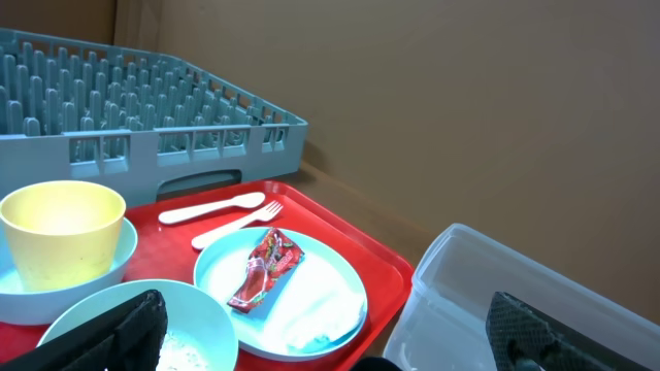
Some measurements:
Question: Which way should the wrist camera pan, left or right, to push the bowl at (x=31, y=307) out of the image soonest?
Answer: Right

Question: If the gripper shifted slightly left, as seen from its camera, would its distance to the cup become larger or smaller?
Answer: Smaller

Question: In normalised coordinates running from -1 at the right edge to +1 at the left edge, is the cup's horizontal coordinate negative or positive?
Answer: Positive

